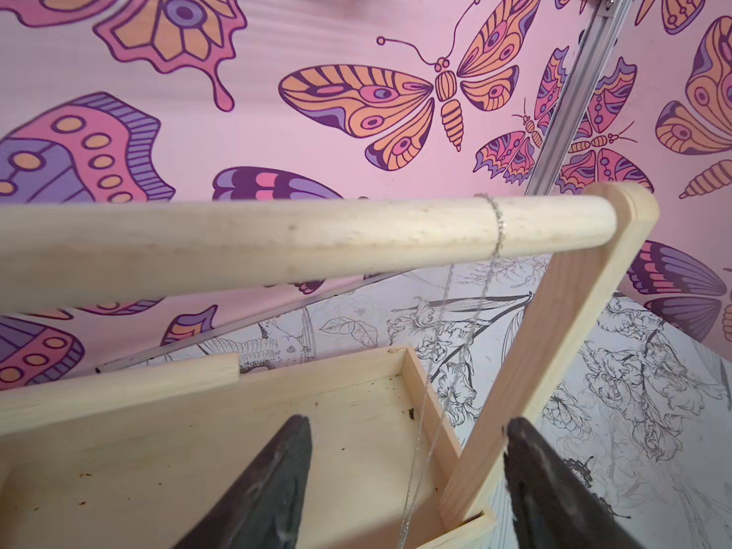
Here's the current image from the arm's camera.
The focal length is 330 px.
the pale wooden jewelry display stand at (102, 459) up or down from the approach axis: Down.
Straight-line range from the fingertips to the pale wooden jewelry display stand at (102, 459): 27.3 cm.
